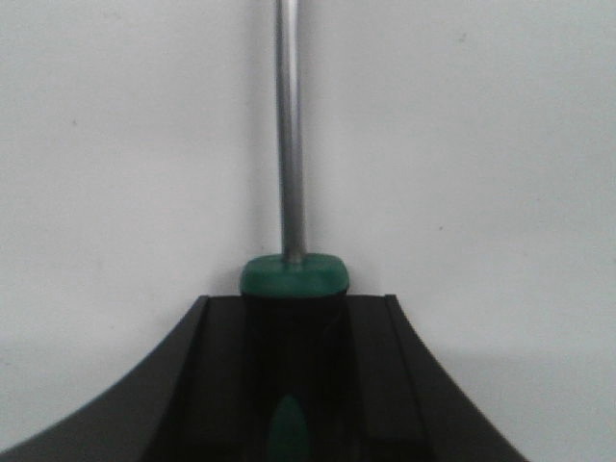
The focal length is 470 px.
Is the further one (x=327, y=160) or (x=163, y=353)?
(x=327, y=160)

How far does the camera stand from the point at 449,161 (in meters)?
0.120

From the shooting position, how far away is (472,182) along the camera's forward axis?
121 mm

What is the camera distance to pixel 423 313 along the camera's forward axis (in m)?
0.126

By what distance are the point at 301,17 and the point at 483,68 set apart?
0.046 metres

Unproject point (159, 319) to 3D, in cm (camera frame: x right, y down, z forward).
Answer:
(-3.6, 2.9, 12.5)

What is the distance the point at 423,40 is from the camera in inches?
4.56

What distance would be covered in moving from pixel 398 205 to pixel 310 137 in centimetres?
2.9

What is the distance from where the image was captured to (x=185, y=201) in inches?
4.74

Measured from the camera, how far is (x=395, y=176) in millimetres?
120

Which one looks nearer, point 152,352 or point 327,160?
point 152,352

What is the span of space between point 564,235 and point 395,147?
1.95 inches

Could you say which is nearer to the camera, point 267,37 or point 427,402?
point 427,402

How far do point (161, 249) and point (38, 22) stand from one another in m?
0.062

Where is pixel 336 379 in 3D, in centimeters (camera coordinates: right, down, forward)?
(0.8, 3.5, 9.8)

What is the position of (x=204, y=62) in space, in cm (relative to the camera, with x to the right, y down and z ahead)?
(-2.2, -3.6, 11.6)

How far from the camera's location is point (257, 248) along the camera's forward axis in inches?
4.81

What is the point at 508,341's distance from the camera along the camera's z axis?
0.416 ft

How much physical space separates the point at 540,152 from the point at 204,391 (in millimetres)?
98

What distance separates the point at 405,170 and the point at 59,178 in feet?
0.285

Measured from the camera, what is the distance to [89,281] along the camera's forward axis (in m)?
0.123
